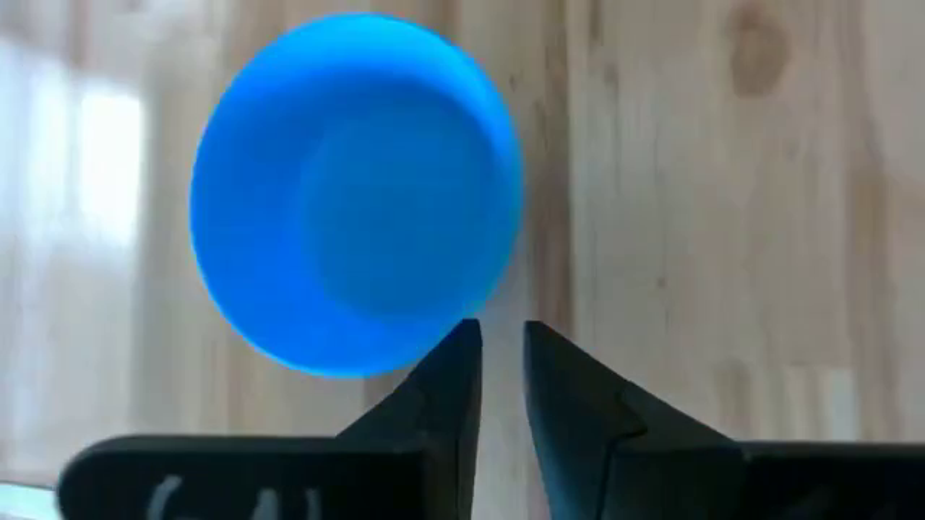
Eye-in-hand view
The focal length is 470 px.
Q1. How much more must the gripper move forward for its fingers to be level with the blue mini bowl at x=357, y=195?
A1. 3.3 inches

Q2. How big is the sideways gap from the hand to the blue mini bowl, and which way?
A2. left: 2.1 inches

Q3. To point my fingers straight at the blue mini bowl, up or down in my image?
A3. up

